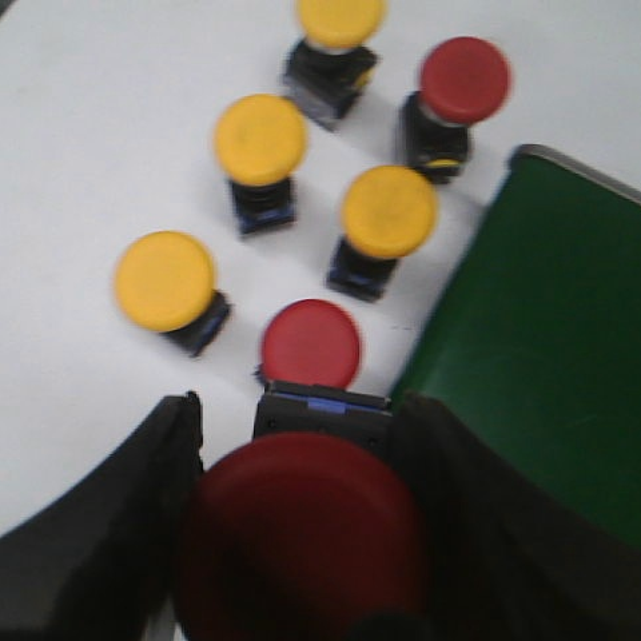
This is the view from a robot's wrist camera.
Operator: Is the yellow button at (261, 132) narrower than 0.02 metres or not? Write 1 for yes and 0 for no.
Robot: 0
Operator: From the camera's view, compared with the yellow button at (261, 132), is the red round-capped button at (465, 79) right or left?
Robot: right
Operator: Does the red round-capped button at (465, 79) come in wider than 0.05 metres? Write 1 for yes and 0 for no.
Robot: 0
